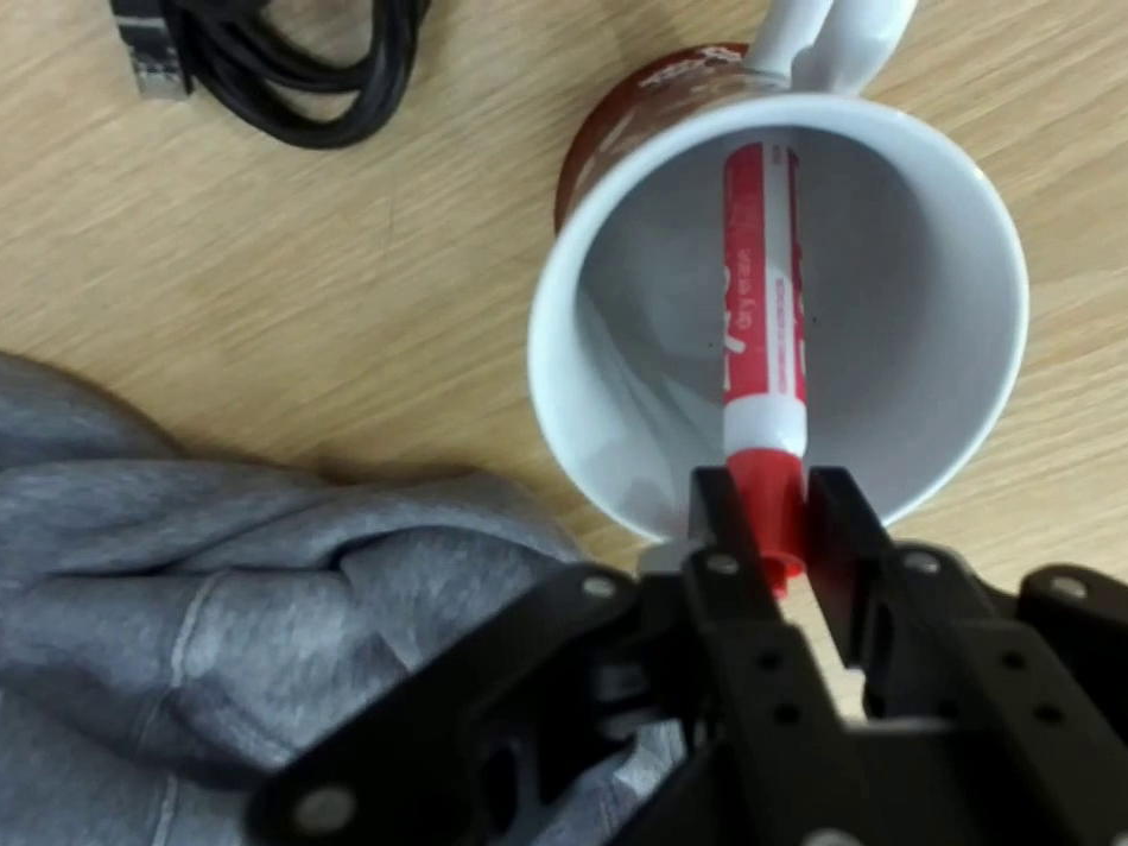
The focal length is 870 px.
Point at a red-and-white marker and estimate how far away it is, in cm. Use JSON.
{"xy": [764, 289], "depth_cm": 17.4}
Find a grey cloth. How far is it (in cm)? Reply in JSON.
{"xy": [135, 610], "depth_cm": 22.4}
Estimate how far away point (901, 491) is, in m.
0.184
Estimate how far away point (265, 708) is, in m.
0.233
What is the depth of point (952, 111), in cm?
22.5
